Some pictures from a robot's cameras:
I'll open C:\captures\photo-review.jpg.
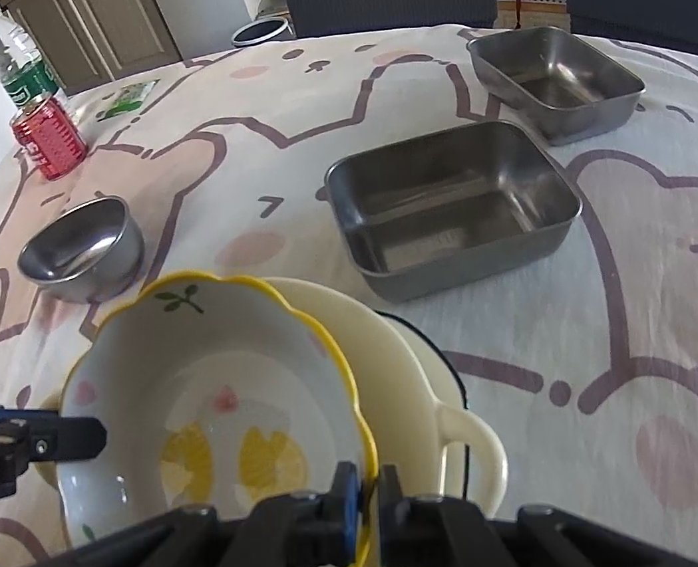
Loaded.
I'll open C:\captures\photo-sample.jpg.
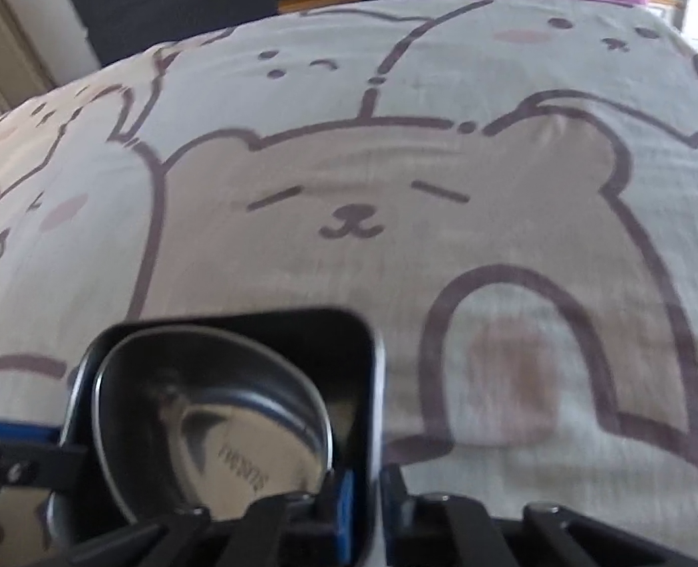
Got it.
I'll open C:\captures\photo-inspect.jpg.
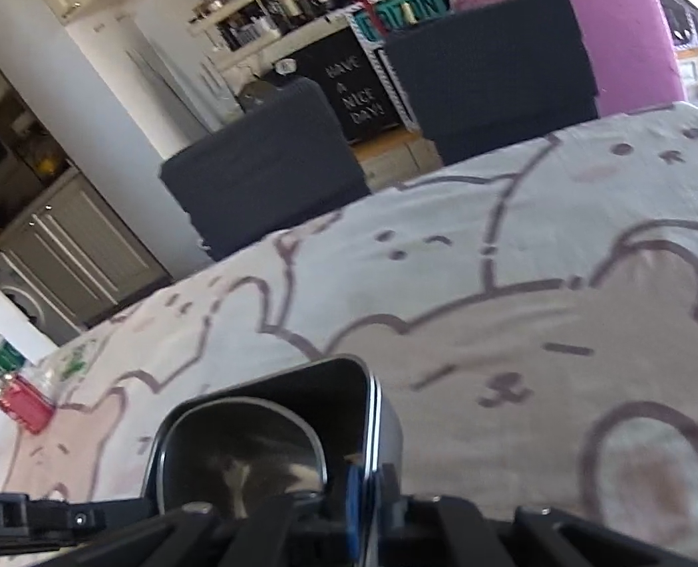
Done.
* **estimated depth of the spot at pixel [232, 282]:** 62.7 cm.
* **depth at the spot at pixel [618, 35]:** 141.2 cm.
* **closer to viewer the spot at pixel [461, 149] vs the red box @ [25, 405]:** The red box @ [25, 405].
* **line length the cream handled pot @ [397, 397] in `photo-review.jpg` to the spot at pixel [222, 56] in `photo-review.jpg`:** 54.8 cm.
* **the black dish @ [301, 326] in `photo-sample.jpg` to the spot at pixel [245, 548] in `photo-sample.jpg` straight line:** 9.8 cm.
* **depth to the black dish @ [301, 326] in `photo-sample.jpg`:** 16.2 cm.
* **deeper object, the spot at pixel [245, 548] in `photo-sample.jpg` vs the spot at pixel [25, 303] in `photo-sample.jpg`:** The spot at pixel [25, 303] in `photo-sample.jpg`.
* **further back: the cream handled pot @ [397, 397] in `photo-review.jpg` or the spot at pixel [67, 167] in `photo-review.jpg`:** The spot at pixel [67, 167] in `photo-review.jpg`.
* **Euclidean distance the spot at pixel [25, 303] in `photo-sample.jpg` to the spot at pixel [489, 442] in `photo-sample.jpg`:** 32.4 cm.
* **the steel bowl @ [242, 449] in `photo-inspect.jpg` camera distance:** 19.9 cm.
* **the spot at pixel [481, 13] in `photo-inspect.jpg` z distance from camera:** 79.8 cm.
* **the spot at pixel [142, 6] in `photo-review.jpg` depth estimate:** 195.2 cm.
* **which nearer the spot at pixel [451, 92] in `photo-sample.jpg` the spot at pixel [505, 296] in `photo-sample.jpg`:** The spot at pixel [505, 296] in `photo-sample.jpg`.
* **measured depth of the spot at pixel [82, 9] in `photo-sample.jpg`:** 75.3 cm.
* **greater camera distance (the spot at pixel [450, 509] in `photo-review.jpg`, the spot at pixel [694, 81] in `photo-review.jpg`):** The spot at pixel [694, 81] in `photo-review.jpg`.
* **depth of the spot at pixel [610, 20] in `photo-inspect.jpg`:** 139.1 cm.
